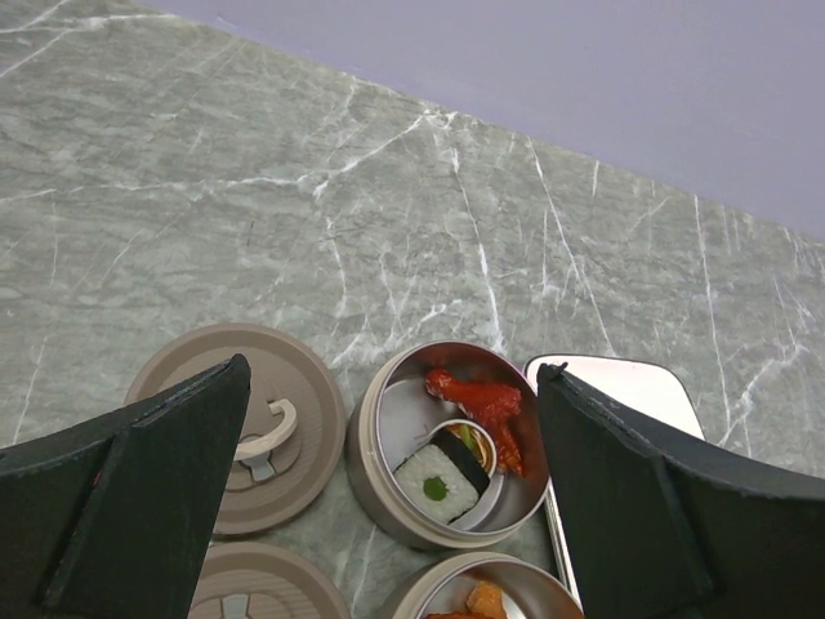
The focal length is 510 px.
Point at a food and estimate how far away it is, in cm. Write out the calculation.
Position in the image: (442, 477)
Endpoints: (418, 450), (471, 509)
Span in the image = sqrt((471 - 418)^2 + (509 - 450)^2) = 79 px
Physical span: about 4.0 cm
Depth = focal length * physical span / span in the image = 510 * 4.0 / 79 = 25.8 cm
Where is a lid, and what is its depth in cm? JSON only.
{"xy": [290, 448], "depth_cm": 27.3}
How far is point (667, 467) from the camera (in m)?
0.075
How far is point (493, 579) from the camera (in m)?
0.273
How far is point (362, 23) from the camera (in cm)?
44.3
